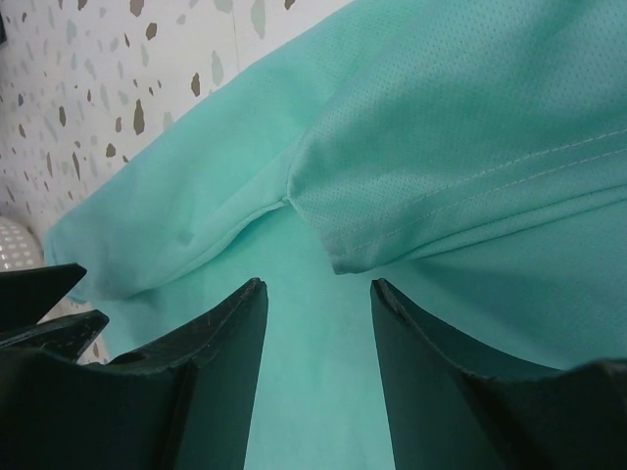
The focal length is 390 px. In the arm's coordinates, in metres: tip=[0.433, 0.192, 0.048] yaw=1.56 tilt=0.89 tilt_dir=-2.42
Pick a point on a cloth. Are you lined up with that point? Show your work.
Cloth: at (432, 147)
Spot straight below the gripper: (339, 277)
Gap right in the picture ≈ 0.035 m
Gap up in the picture ≈ 0.052 m
Picture right, in the arm's axes = (cos(yaw), sin(yaw)) = (cos(1.56), sin(1.56)) = (0.011, 1.000)
Picture up, in the arm's axes = (-sin(yaw), cos(yaw)) = (-1.000, 0.011)
Move = gap right × picture right + gap up × picture up = 0.035 × (0.011, 1.000) + 0.052 × (-1.000, 0.011) = (-0.052, 0.036) m
Goal = tip + move = (0.433, 0.192) + (-0.052, 0.036) = (0.381, 0.228) m
Distance to move = √((-0.052)² + 0.036²) = 0.063 m
Lined up (within 0.02 m)? 0.063 ≥ 0.02, so no
